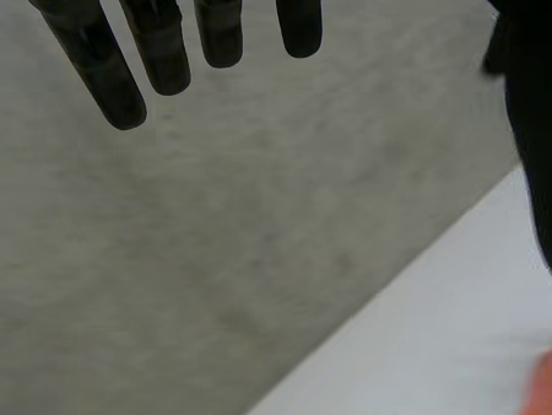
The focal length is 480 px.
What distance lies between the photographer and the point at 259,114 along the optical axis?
709 mm

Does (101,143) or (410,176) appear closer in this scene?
(101,143)

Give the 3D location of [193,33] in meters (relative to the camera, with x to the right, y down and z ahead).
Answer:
(-0.114, -0.241, 0.693)

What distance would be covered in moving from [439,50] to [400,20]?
0.091 metres

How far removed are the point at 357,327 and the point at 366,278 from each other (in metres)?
0.094

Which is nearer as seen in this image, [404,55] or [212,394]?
[212,394]

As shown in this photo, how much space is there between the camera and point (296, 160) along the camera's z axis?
718 mm

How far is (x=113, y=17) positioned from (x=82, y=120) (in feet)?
0.481

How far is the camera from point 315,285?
0.696 m

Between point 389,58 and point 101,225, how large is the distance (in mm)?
527

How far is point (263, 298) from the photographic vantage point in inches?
26.22

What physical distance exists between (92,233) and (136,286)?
84 mm

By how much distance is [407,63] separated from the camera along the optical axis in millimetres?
820

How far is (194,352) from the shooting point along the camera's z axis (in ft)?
2.042

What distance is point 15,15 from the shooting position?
619mm

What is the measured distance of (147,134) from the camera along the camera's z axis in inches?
25.58

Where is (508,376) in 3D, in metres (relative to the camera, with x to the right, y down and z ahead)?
(0.182, 0.132, 0.356)

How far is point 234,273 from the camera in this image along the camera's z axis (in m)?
0.659

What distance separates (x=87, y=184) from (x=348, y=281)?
0.382 metres

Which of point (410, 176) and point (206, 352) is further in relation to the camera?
point (410, 176)

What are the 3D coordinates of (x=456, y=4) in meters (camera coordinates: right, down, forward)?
(0.334, -0.375, 0.882)
